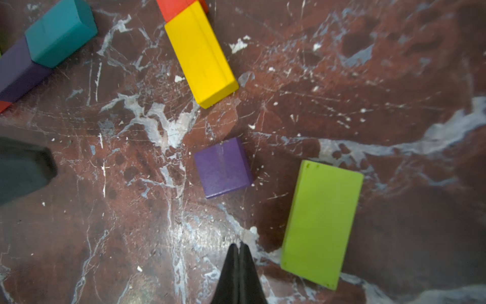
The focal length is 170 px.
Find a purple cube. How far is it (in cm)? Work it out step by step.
Location: (221, 164)
Edge pixels: (199, 175), (246, 160)
Span in the image = sqrt((246 - 199)^2 + (175 - 160)^2) = 49 px
Actual span: about 3.2 cm
Depth = focal length * actual span / span in the image = 170 * 3.2 / 49 = 11.1 cm
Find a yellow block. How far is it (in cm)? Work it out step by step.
Location: (206, 70)
Edge pixels: (179, 13), (220, 99)
Span in the image = sqrt((220 - 179)^2 + (99 - 13)^2) = 95 px
Actual span: about 6.1 cm
Depth = focal length * actual span / span in the image = 170 * 6.1 / 95 = 10.9 cm
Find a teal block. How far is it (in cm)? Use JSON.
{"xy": [64, 29], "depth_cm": 14.0}
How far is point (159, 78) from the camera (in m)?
0.136
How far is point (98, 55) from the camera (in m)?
0.151
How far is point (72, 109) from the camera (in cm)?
15.7
